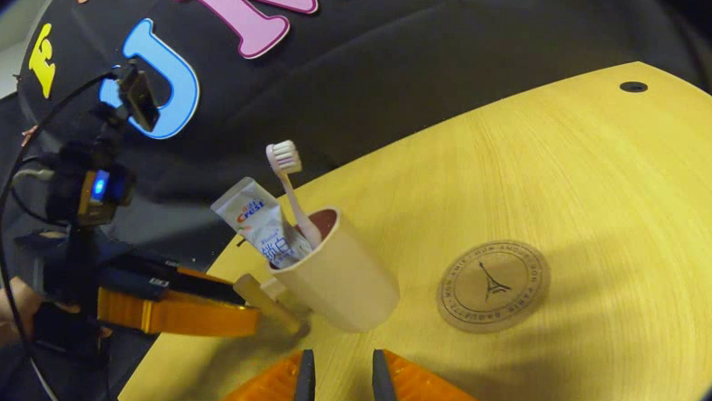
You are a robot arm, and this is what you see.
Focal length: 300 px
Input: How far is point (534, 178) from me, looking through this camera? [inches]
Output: About 9.9 in.
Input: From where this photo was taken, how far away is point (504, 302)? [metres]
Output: About 0.166 m.
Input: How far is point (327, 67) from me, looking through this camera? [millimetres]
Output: About 487 mm.
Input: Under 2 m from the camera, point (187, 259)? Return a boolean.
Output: True
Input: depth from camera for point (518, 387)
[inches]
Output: About 4.3 in.
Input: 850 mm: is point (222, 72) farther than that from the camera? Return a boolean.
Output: False
